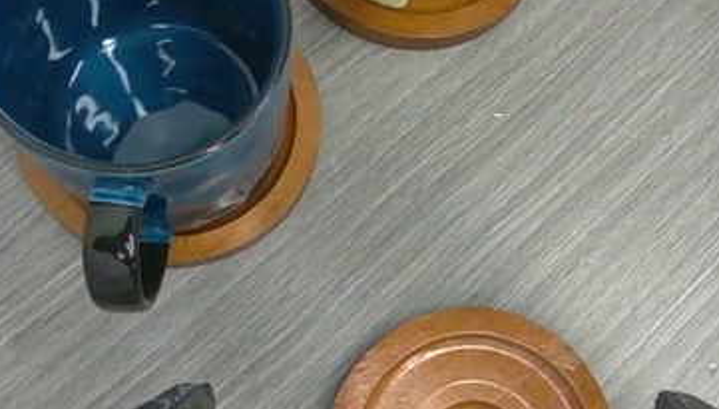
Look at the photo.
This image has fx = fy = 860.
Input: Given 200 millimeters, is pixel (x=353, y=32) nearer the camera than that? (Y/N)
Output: N
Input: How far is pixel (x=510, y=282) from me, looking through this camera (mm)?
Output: 332 millimeters
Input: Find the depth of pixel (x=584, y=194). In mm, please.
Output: 344 millimeters
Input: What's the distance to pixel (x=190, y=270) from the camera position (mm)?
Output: 325 millimeters
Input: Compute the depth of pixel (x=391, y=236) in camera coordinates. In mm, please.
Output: 334 millimeters
